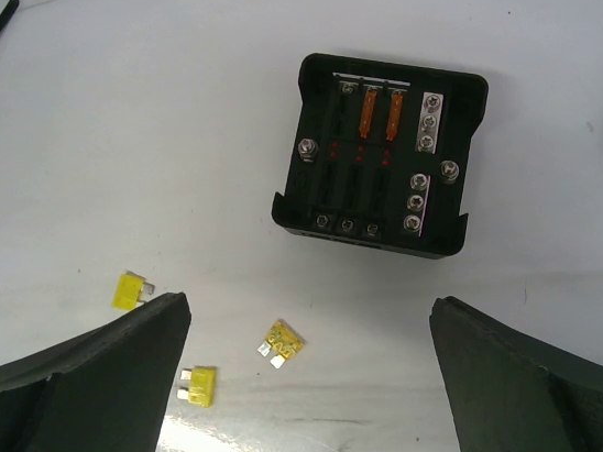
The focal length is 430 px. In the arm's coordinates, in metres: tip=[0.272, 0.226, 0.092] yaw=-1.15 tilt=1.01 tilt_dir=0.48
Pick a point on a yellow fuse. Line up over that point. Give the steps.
Yellow fuse: at (198, 393)
Going straight down, the gripper lands at: (323, 305)
Gap right in the picture ≈ -0.067 m
Gap up in the picture ≈ -0.046 m
Picture right, in the arm's axes = (cos(yaw), sin(yaw)) = (cos(-1.15), sin(-1.15)) = (0.408, -0.913)
Picture up, in the arm's axes = (-sin(yaw), cos(yaw)) = (0.913, 0.408)
Move = gap right × picture right + gap up × picture up = -0.067 × (0.408, -0.913) + (-0.046) × (0.913, 0.408) = (-0.069, 0.042) m
Target = tip + move = (0.272, 0.226) + (-0.069, 0.042) = (0.203, 0.268) m
Length of the move = √((-0.069)² + 0.042²) = 0.081 m
Lined up already (within 0.02 m)? 0.081 ≥ 0.02, so no
